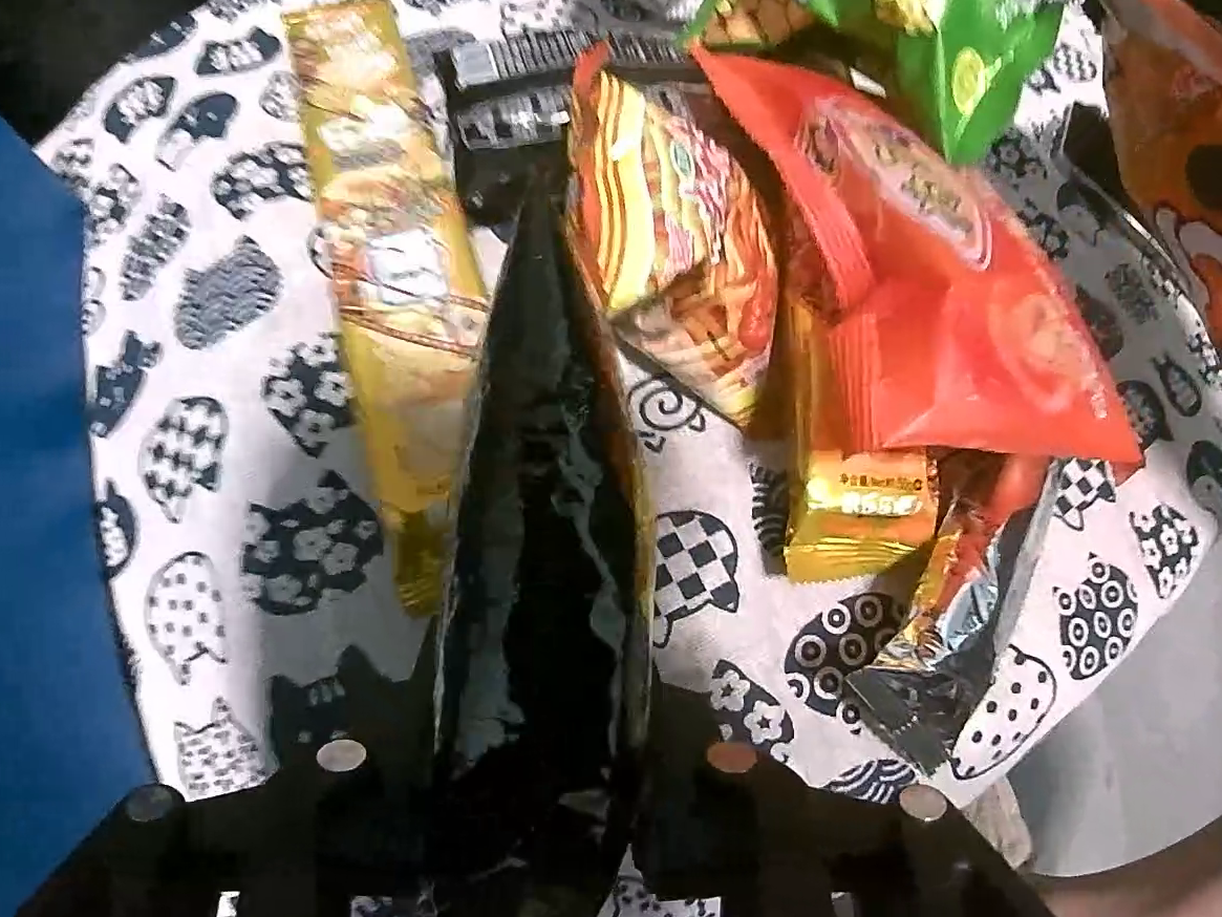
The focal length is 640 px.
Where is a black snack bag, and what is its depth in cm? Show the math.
Pixel: (542, 630)
Opposite edges: (442, 593), (650, 602)
Size in the image = √((650 − 442)² + (602 − 593)²) = 208 px
True size ≈ 2.7 cm
Distance = focal length × true size ÷ size in the image = 640 × 2.7 ÷ 208 = 8.3 cm
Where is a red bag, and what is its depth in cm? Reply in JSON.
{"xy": [962, 340], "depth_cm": 10.8}
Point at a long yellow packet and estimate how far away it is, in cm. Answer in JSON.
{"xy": [397, 236], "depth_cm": 16.5}
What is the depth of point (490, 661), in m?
0.08
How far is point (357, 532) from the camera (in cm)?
16.9
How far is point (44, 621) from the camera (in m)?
0.14
